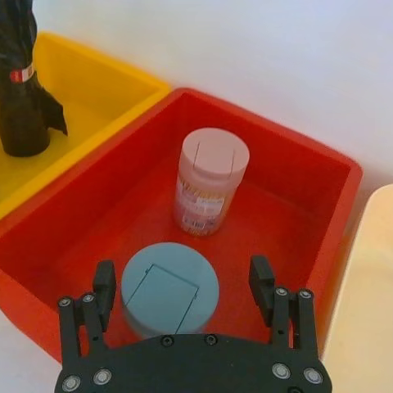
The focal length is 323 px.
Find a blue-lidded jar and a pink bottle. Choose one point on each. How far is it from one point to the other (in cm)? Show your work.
Blue-lidded jar: at (169, 299), depth: about 15.6 cm
Pink bottle: at (210, 180), depth: about 22.4 cm
Gap across the image: about 6.7 cm
Depth gap = 22.4 - 15.6 = 6.8 cm
Distance = sqrt(gap across the image^2 + depth gap^2) = sqrt(6.7^2 + 6.8^2) = 9.5 cm
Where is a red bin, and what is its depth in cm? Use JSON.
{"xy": [70, 213], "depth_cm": 23.5}
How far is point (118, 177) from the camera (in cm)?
27.2
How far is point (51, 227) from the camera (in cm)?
22.2
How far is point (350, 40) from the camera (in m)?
0.229
